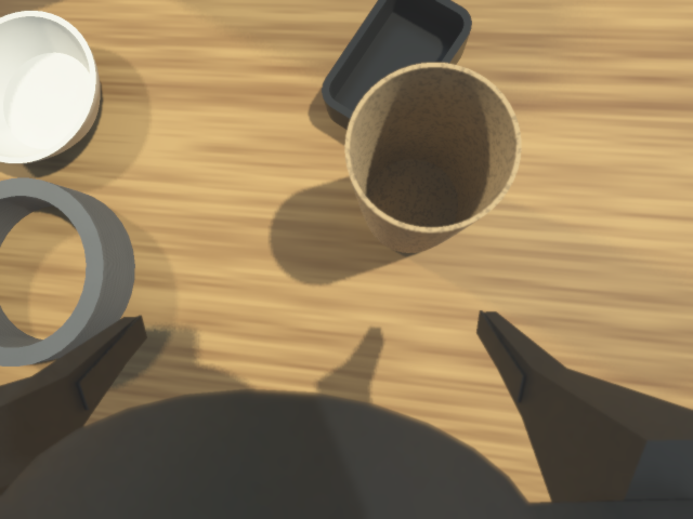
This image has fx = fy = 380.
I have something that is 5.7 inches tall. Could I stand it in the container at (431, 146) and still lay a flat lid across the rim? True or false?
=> False.
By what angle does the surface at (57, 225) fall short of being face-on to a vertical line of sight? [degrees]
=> 0 degrees.
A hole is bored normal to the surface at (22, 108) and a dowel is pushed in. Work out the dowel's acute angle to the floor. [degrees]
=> 90 degrees.
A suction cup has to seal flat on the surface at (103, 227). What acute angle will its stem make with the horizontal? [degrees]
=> 0 degrees.
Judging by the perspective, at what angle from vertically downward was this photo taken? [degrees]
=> 7 degrees.
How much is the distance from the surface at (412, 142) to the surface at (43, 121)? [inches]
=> 8.2 inches.
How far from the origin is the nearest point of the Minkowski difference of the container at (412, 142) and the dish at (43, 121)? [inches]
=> 5.8 inches.
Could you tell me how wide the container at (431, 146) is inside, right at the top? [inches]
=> 1.9 inches.
